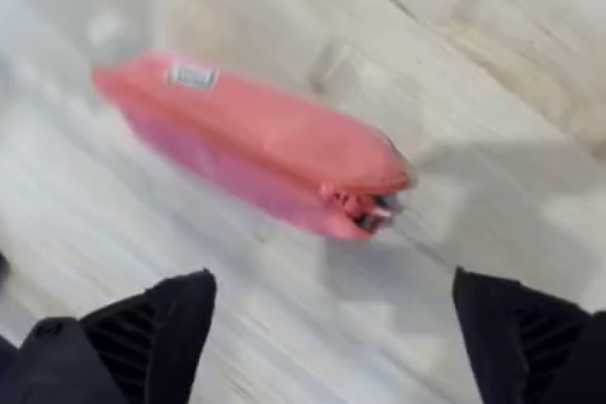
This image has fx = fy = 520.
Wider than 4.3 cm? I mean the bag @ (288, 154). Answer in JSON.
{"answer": true}
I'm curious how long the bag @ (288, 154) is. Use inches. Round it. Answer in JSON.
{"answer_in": 9}
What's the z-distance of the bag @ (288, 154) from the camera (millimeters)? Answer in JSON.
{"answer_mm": 338}
